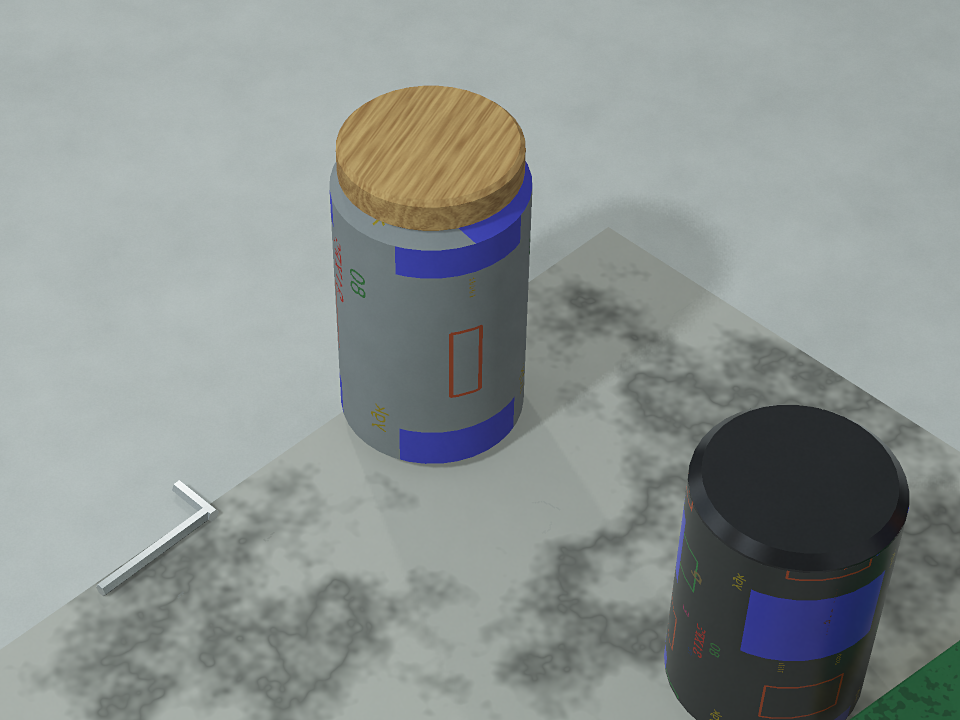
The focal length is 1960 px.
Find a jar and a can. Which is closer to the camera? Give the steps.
Jar: at (431, 272), depth: about 72.2 cm
Can: at (782, 565), depth: about 63.4 cm
Compare the depths: 63.4 < 72.2
Closer to the camera: can
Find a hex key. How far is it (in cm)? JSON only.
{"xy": [165, 541], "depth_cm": 76.8}
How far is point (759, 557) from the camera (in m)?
0.636
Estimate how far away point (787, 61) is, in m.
1.001
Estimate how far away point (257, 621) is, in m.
0.748
